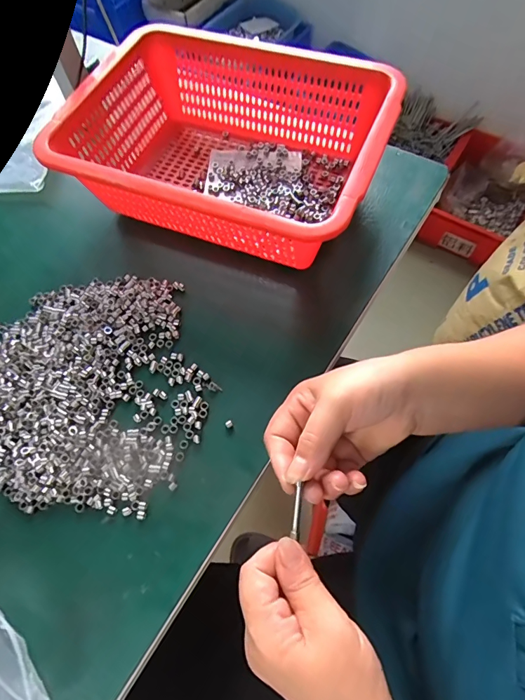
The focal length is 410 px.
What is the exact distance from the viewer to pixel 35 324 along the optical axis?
0.401m

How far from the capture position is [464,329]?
106.2 cm

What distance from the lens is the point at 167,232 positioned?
44.1cm

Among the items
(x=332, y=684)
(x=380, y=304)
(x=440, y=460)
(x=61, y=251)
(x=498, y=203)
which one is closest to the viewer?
(x=332, y=684)

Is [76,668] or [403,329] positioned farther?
[403,329]

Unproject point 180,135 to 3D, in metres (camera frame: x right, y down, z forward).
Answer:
(-0.104, -0.275, 0.518)

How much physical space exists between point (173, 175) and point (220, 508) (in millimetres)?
384

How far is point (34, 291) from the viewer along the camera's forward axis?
426 millimetres

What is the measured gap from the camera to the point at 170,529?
1.049 ft

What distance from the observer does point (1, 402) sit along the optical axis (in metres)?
0.361

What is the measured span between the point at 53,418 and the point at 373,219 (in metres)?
0.378

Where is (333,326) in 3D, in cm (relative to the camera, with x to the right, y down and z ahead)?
(6.6, -2.2, 38.1)

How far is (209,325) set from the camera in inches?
15.62

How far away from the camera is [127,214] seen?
45.1 cm

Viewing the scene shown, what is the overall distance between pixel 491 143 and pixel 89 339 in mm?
1645

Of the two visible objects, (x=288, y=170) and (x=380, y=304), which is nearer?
(x=288, y=170)

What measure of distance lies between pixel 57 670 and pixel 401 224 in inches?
19.35

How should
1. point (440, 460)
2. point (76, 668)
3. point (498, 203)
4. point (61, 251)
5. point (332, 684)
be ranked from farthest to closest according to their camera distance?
point (498, 203), point (61, 251), point (440, 460), point (76, 668), point (332, 684)

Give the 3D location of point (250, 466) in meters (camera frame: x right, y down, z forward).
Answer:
(-0.010, 0.095, 0.333)

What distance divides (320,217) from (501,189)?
1.350 m

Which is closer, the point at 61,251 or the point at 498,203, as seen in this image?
the point at 61,251

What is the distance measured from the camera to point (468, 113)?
1.582 m

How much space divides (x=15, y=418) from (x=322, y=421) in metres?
0.271
